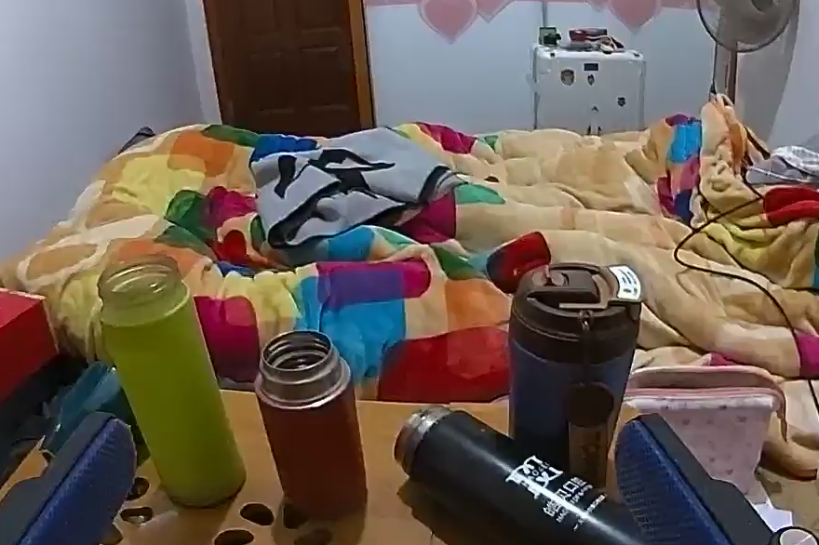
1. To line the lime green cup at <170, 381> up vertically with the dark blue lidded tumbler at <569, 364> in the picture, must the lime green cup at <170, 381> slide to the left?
no
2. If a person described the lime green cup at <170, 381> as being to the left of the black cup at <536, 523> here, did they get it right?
yes
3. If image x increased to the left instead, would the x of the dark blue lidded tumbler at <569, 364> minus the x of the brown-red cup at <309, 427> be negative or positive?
negative
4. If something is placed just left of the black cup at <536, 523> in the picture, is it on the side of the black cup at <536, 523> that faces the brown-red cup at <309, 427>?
yes
